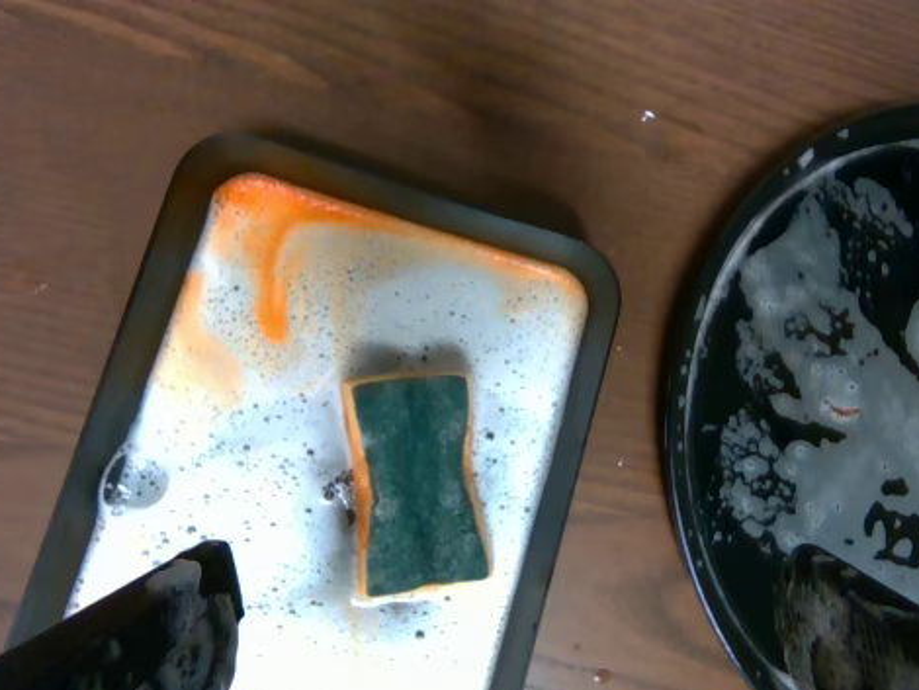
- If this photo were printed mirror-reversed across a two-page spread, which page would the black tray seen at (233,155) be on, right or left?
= right
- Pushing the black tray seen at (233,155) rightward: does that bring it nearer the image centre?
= yes
